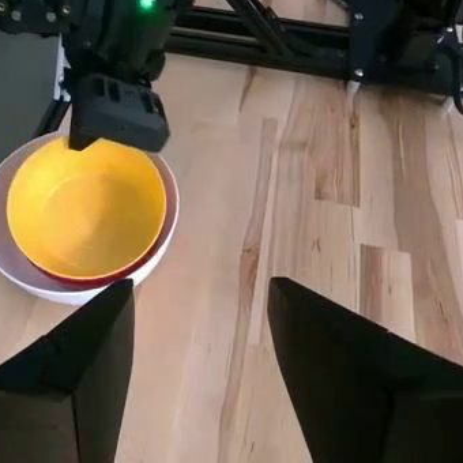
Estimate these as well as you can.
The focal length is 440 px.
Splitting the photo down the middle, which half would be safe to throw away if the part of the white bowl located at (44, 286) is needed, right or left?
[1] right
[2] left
1
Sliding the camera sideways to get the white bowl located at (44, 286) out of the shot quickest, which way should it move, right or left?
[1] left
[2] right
2
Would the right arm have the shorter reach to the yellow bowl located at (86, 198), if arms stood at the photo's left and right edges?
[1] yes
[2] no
2
